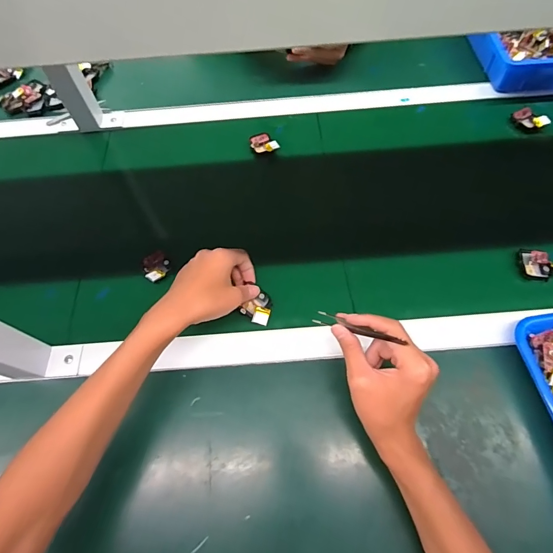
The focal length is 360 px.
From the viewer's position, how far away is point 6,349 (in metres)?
0.40

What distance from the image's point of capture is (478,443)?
40.7cm

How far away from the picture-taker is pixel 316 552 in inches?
14.59

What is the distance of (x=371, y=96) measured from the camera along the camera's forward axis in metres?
0.66

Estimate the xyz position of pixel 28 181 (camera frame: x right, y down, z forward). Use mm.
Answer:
(-489, -188, 696)

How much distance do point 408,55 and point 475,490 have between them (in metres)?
0.71

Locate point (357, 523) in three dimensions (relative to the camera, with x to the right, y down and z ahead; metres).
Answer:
(0.082, 0.251, 0.379)

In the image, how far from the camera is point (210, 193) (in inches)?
25.78

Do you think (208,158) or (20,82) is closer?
(208,158)

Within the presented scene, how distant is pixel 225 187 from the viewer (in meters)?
0.65

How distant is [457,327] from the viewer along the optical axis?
0.46 metres

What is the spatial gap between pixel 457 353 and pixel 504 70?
50.9 cm

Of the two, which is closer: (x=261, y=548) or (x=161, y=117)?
(x=261, y=548)

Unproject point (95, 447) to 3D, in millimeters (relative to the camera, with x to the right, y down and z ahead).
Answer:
(-164, 154, 329)

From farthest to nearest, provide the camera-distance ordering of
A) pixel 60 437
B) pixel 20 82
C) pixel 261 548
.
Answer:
pixel 20 82 → pixel 261 548 → pixel 60 437

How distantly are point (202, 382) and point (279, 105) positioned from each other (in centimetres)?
49.5

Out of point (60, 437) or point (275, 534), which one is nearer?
point (60, 437)

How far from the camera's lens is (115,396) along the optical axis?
1.091 ft

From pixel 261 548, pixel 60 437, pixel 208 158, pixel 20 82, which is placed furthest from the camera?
pixel 20 82

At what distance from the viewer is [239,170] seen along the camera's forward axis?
2.063ft

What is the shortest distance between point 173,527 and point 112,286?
11.71 inches

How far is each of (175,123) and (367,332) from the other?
50.4 centimetres

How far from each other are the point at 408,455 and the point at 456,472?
93 mm
